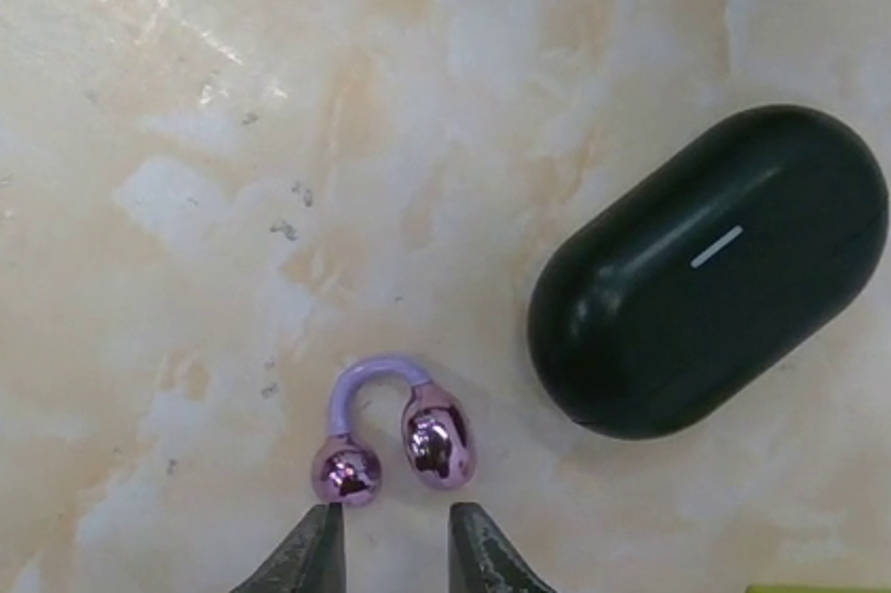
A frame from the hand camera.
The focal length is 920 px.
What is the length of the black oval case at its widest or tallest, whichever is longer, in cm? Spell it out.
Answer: seven centimetres
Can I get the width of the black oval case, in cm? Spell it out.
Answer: four centimetres
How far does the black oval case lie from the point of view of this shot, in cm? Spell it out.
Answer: fifteen centimetres
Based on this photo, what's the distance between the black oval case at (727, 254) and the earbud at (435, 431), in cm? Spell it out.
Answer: six centimetres
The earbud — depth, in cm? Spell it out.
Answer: sixteen centimetres
